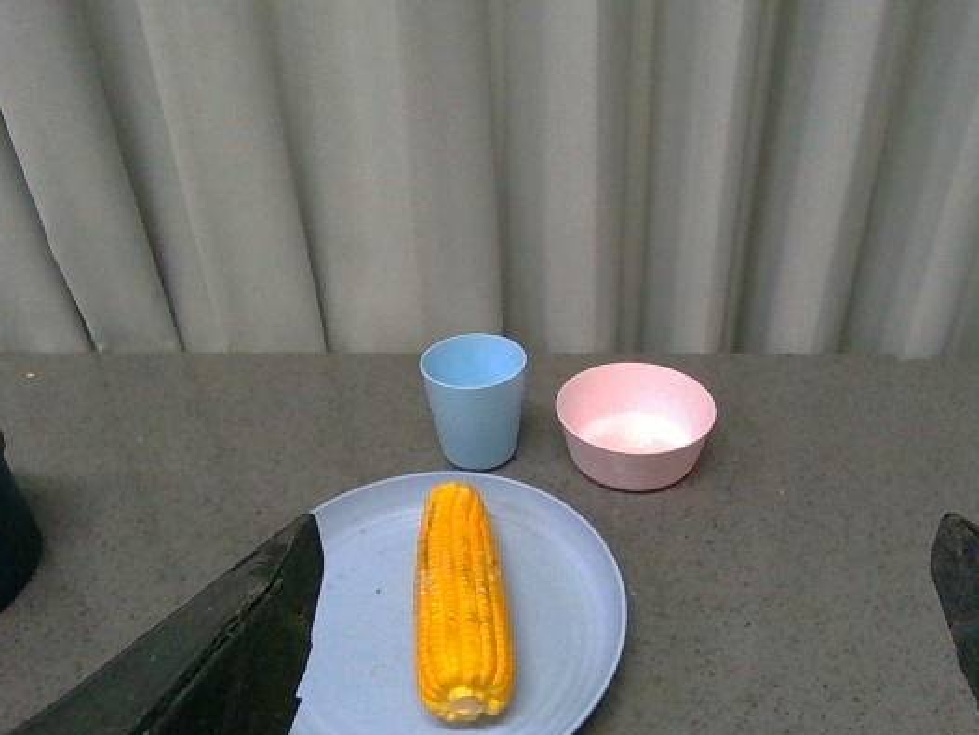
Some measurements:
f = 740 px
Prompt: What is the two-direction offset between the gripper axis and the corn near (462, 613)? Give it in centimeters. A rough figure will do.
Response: Left 5 centimeters, down 23 centimeters

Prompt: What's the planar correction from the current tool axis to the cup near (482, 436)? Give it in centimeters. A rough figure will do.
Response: Left 6 centimeters, down 24 centimeters

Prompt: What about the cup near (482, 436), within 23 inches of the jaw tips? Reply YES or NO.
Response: YES

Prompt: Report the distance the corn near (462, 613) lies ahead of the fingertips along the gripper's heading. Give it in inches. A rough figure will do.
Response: 7 inches

